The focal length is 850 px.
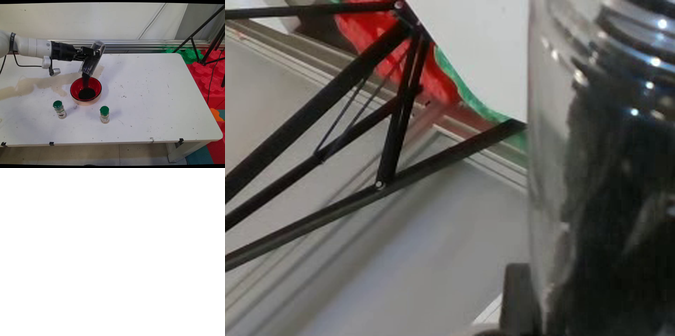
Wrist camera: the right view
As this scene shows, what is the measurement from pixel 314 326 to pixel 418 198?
0.693 ft

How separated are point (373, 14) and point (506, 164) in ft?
0.940

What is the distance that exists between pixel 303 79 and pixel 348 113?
1.306ft

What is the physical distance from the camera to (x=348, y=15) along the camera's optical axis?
46.57 inches

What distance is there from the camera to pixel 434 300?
95.6 centimetres

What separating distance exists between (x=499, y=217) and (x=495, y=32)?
1.322 ft

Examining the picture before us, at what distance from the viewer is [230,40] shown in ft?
6.490

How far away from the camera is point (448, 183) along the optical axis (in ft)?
3.657

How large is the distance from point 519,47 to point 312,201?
2.063 ft

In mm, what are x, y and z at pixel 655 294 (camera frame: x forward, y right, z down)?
(132, 32, 20)

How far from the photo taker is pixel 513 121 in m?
0.803

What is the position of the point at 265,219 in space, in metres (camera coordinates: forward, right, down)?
(1.213, -0.257, 0.073)

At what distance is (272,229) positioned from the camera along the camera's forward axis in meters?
1.192

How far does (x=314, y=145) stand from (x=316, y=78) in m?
0.301

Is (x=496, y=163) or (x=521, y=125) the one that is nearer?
(x=521, y=125)

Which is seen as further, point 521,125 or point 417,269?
point 417,269

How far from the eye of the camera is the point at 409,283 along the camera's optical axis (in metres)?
0.999

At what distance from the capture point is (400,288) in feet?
3.279

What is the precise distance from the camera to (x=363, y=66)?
89.0 centimetres

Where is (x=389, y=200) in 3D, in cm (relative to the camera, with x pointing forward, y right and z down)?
(113.6, -8.0, 4.3)
